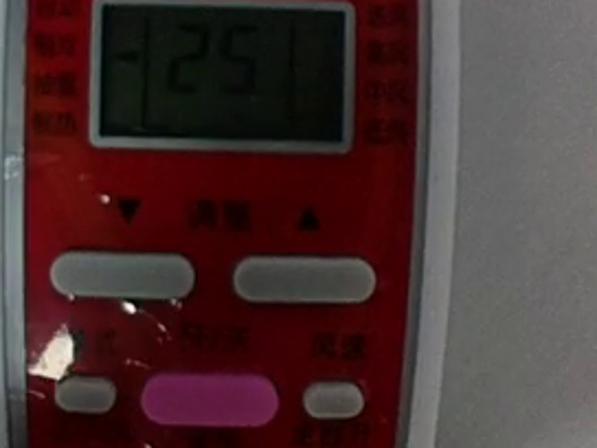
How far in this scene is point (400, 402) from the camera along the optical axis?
82 millimetres

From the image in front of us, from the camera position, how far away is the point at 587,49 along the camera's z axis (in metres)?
0.10

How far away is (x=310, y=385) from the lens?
7.9 centimetres

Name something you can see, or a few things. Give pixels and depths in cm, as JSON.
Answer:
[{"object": "red remote", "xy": [216, 280], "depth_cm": 7.7}]

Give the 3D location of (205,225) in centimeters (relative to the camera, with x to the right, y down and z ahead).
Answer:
(-0.9, 0.0, 7.6)

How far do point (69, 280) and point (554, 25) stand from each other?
0.07 meters

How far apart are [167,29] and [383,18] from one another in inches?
0.88

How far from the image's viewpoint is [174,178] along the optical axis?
0.07 m

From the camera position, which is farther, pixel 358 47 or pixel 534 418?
pixel 534 418

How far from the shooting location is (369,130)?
0.08m

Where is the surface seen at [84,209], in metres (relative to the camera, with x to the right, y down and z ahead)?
(-0.022, -0.001, 0.074)

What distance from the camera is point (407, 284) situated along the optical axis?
8.0 centimetres

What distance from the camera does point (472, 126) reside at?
98 millimetres

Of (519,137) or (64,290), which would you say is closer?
(64,290)

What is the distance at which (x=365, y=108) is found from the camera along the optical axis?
7.7 cm

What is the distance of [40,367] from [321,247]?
3.2 centimetres
